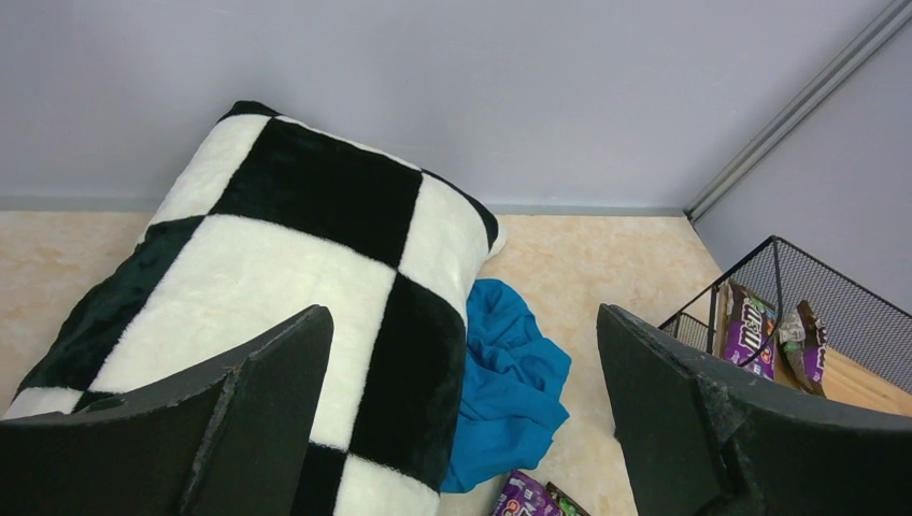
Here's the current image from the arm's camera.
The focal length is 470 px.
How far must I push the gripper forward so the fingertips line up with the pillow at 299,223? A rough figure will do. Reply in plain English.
Counting only the direction the gripper points, the pillow at 299,223 is ahead of the jaw tips by 0.18 m.

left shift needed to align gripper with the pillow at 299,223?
Yep.

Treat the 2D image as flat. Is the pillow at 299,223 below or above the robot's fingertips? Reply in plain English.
The pillow at 299,223 appears above the robot's fingertips in the 2D image.

